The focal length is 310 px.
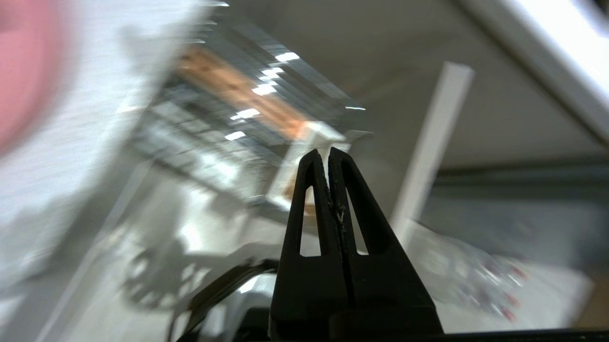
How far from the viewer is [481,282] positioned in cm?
128.7

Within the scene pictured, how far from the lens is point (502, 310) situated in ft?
4.238

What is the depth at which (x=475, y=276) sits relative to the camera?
1284 mm

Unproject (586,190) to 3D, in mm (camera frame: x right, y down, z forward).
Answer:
(572, 30, 613)

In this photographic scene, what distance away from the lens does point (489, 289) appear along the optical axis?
1290 mm

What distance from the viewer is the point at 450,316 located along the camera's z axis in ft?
4.166

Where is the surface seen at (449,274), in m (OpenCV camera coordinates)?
(0.610, 0.413, 1.279)

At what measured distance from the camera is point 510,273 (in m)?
1.301

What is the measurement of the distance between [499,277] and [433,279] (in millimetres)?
297

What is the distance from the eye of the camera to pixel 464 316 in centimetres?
127.9

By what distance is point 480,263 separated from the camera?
1289 millimetres

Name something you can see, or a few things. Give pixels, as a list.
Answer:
- plate (21, 71)
